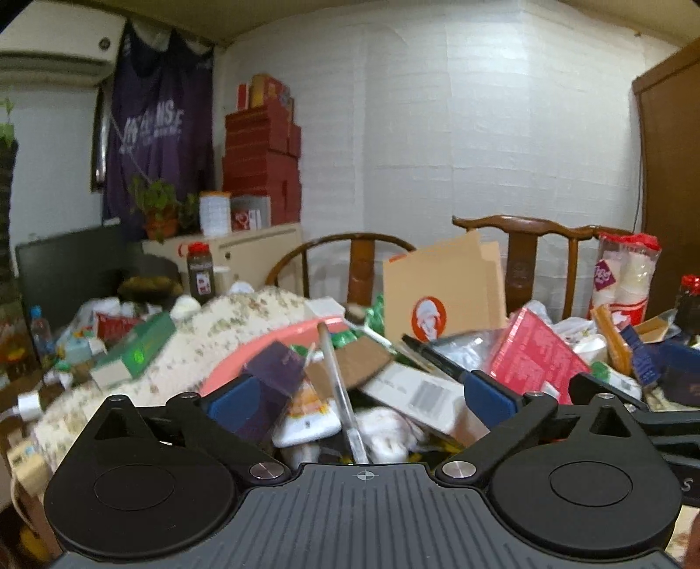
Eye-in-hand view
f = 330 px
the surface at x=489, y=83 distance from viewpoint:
115 cm
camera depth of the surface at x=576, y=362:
23 cm
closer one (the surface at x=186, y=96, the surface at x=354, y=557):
the surface at x=354, y=557
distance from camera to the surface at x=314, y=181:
158 cm
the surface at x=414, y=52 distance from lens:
122 cm
